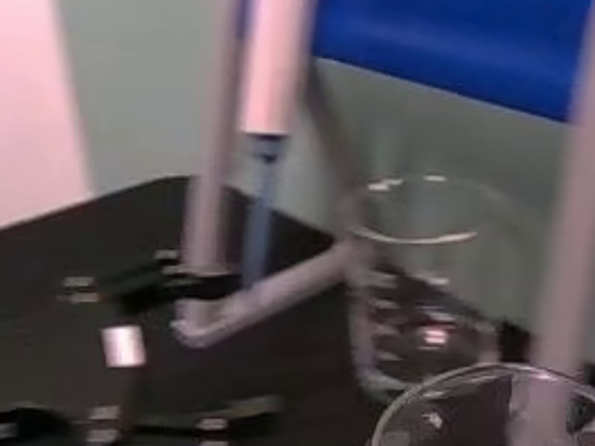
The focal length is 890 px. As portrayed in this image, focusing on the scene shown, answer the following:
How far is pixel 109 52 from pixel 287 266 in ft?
1.35

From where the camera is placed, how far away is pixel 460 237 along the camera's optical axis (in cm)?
47.4

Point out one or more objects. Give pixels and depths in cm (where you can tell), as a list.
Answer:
- erlenmeyer flask (508,440)
- glass beaker (415,289)
- stand (458,25): 42.0 cm
- pipette (271,86): 50.0 cm

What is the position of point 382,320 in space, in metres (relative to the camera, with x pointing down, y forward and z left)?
(0.056, 0.514, -0.050)

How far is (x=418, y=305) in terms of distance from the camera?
1.644 feet

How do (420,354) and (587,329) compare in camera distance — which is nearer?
(587,329)

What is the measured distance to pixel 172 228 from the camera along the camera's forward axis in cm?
78.6

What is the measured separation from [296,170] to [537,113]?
1.280ft

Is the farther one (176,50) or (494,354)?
(176,50)

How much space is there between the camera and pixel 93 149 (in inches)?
44.53

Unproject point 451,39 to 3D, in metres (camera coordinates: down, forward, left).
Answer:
(-0.090, 0.425, -0.075)

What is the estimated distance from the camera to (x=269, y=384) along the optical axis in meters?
0.57

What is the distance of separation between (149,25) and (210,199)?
1.225ft

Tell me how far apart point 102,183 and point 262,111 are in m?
0.68

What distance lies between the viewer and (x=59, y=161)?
1.15 metres

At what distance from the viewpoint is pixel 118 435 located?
14.20 inches

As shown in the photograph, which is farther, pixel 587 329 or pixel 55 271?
pixel 55 271

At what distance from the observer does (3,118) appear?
109.1 centimetres
